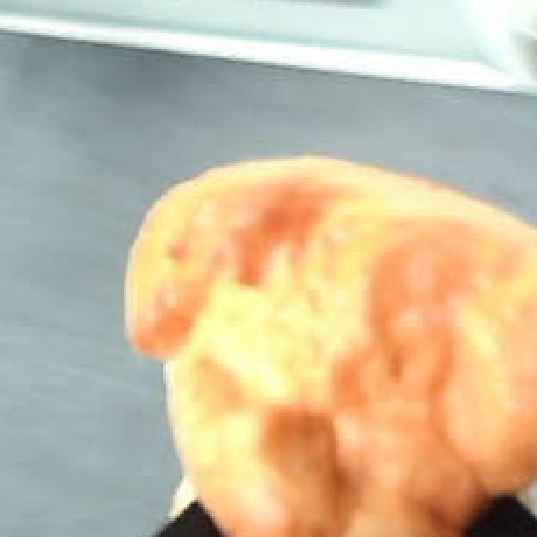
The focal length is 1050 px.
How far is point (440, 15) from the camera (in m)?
0.357
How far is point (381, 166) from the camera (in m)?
0.424
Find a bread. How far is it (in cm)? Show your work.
Pixel: (379, 344)
Endpoints: (134, 252), (504, 494)
Size in the image = √((504 − 134)² + (494 − 252)²) = 442 px
Actual size ≈ 4.0 cm
Distance from the camera = focal length × actual size ÷ size in the image = 1050 × 4.0 ÷ 442 = 9.5 cm
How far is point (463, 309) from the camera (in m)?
0.091
